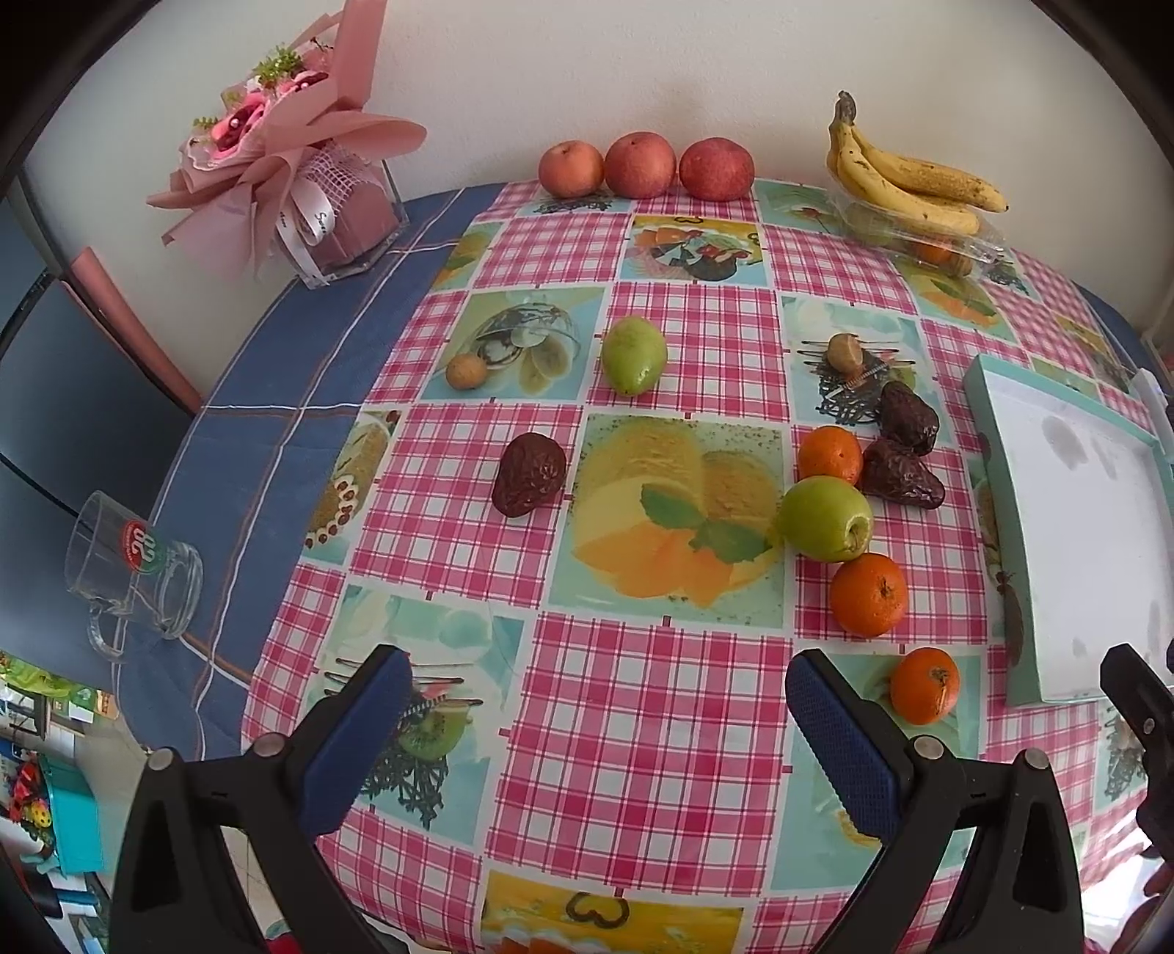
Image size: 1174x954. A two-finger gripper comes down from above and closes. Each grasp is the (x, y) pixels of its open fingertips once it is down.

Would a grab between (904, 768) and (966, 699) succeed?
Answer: No

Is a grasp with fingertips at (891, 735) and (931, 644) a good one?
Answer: Yes

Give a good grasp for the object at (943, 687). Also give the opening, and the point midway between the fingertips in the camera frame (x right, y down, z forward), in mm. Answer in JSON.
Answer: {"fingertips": [[907, 630], [915, 746]], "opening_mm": 57, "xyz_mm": [150, 81, 162]}

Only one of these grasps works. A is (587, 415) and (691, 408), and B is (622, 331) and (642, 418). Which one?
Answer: B

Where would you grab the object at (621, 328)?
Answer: [[586, 375], [684, 367]]

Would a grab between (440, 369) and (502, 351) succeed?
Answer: No

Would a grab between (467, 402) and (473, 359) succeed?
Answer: Yes

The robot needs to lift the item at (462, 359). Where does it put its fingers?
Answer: [[432, 389], [510, 371]]

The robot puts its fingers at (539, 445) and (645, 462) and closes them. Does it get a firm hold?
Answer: No

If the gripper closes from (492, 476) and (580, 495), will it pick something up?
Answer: Yes

